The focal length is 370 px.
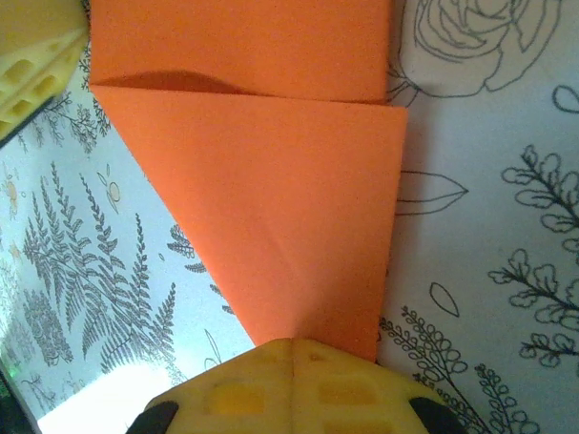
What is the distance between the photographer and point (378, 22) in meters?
0.064

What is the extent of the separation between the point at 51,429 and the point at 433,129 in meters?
0.333

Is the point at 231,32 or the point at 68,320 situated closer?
the point at 231,32

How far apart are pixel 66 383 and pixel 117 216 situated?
0.491 feet

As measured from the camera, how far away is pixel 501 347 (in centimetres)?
6.3

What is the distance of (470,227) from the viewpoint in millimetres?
63

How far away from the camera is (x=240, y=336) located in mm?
108

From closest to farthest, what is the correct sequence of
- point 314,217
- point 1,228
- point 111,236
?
point 314,217 → point 111,236 → point 1,228

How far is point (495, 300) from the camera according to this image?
62 mm

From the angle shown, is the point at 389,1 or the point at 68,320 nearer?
the point at 389,1

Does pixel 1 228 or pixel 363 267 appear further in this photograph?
pixel 1 228

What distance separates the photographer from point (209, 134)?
0.289ft

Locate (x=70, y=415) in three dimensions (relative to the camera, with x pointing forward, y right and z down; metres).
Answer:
(0.233, -0.139, 0.125)

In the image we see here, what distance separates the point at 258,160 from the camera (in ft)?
0.270

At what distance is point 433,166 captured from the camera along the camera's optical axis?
6.4 centimetres

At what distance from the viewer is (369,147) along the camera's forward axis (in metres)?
0.068

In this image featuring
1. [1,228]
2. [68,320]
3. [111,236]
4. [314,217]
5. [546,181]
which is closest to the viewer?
[546,181]

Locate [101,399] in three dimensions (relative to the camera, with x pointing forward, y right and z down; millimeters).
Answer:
(191, -97, 94)

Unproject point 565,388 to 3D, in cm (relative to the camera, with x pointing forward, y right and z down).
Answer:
(5.8, 4.4, 2.7)

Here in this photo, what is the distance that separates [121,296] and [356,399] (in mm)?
115

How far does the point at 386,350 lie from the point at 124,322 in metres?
0.119

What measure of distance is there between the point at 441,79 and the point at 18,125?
0.150 metres
